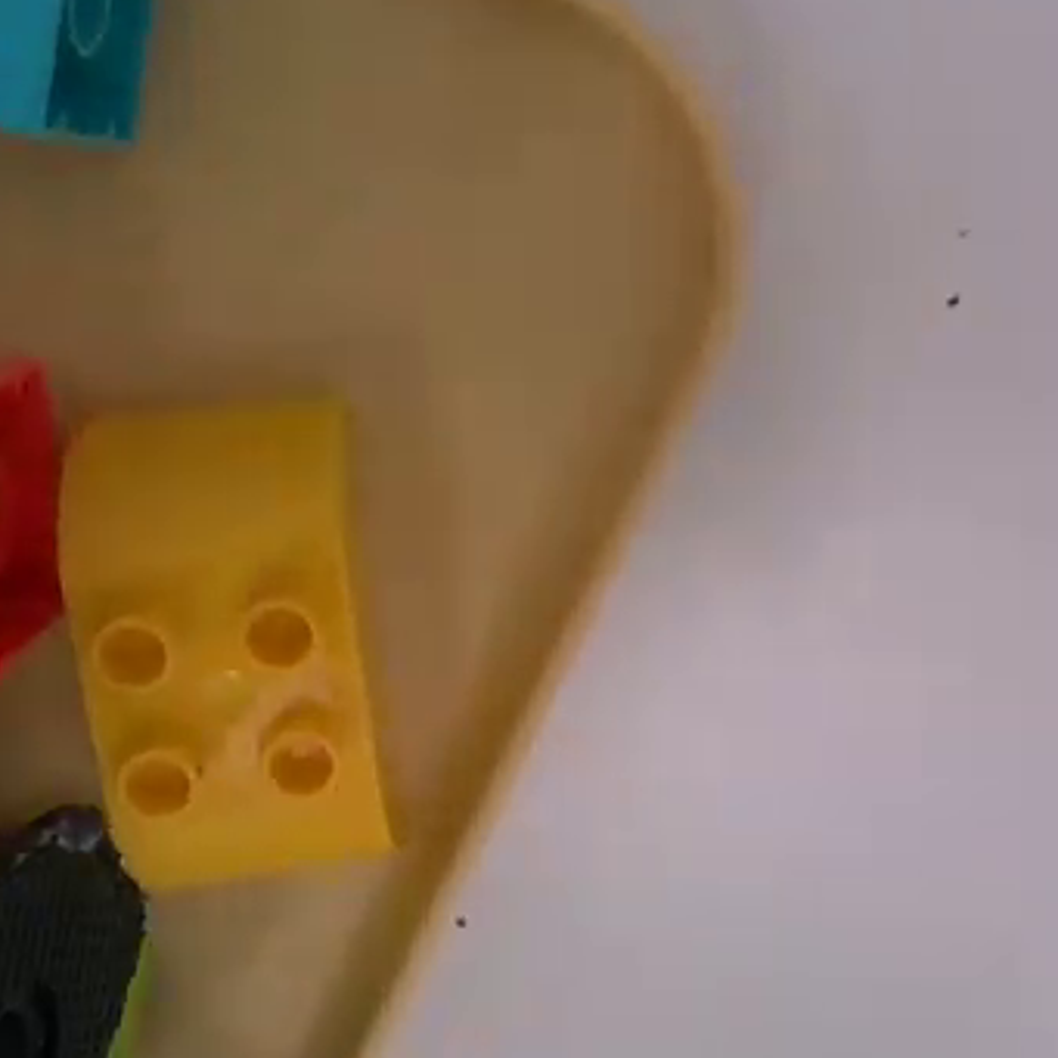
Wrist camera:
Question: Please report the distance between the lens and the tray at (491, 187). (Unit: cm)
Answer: 15.4 cm.

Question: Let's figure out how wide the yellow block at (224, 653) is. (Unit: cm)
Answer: Around 3.0 cm across.

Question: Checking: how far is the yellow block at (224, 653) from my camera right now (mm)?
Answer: 140 mm from the camera.

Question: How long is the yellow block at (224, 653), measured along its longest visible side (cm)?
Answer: Maybe 5.8 cm.

